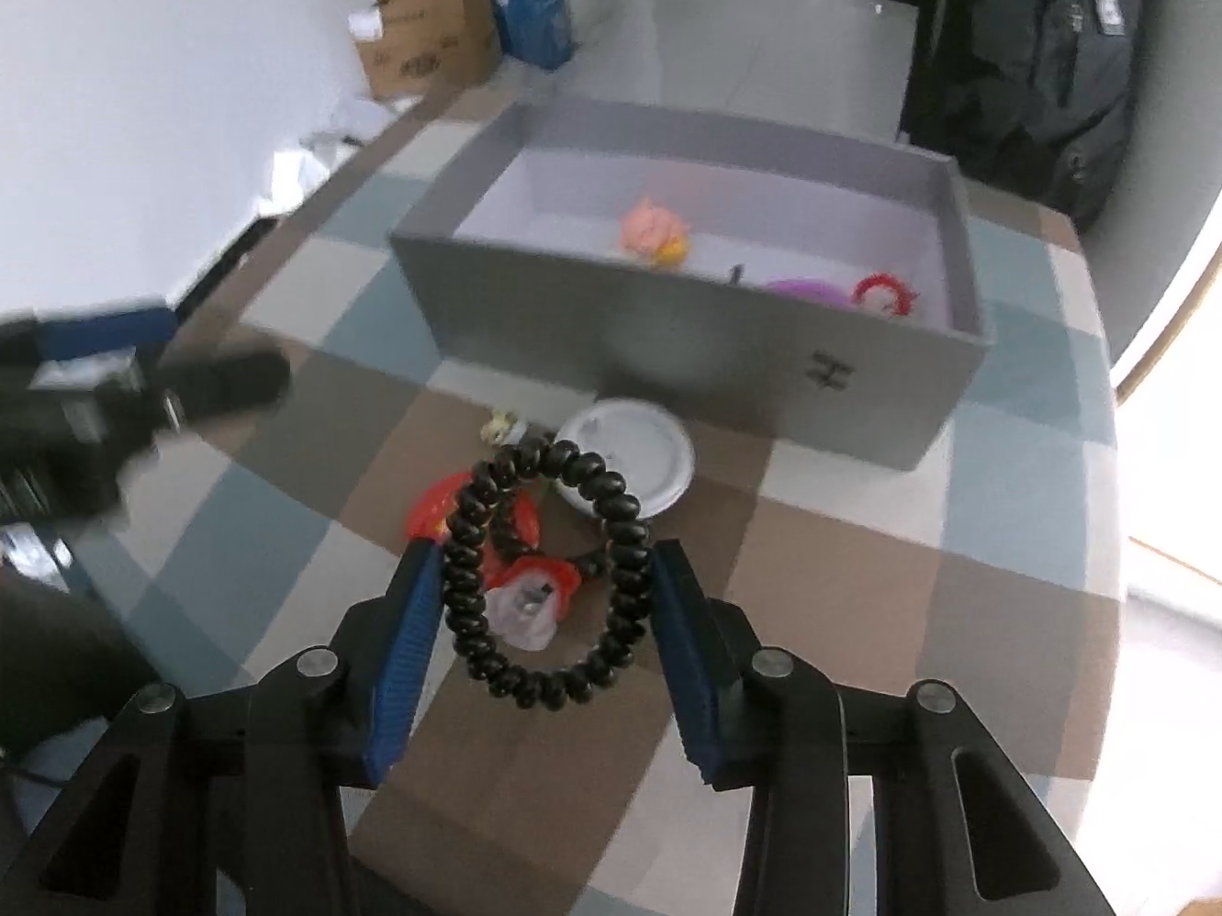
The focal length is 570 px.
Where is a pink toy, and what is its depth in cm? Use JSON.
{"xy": [653, 233], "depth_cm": 21.4}
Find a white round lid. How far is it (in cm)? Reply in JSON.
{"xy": [639, 458], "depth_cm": 16.7}
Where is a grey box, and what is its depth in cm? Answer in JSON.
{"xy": [680, 339], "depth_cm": 15.6}
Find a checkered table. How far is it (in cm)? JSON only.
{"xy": [809, 596], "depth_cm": 14.4}
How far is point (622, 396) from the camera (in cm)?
19.3
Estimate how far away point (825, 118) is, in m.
1.013
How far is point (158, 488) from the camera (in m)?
0.206
